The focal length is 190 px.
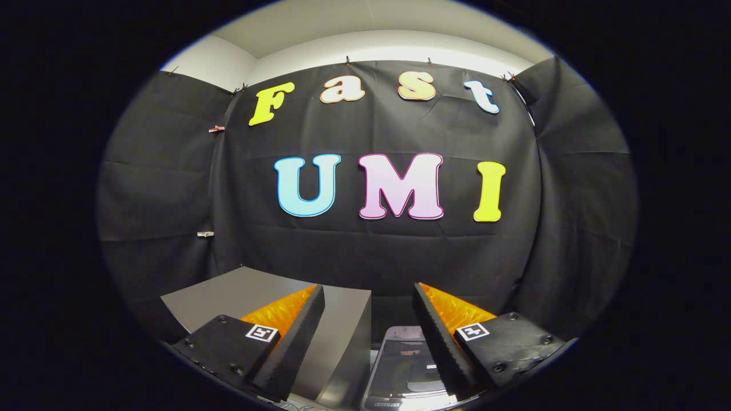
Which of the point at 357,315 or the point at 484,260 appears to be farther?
the point at 484,260

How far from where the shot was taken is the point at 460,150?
72.7 centimetres

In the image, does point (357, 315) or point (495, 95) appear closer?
point (357, 315)

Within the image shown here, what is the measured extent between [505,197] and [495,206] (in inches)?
3.08

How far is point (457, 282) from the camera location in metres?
0.766

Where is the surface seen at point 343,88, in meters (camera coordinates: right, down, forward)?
(-0.135, -0.716, 0.734)

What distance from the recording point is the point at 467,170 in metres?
0.732

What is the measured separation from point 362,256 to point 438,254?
334mm

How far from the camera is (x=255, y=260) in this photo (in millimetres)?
825

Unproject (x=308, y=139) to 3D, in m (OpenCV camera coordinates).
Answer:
(-0.285, -0.386, 0.763)

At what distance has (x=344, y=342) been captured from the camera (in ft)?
0.704

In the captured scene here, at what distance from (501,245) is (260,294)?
38.28 inches

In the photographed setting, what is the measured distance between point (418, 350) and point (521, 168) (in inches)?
39.99

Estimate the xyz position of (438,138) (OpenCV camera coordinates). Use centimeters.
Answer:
(30.0, -37.9, 73.0)

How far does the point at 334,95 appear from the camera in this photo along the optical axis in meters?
0.739

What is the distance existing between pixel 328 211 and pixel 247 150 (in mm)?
603

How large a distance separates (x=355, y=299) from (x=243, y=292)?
257 mm

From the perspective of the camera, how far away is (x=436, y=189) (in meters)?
0.744

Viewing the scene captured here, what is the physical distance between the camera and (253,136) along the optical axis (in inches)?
30.59

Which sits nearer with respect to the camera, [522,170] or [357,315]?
[357,315]

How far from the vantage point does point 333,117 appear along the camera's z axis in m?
0.748
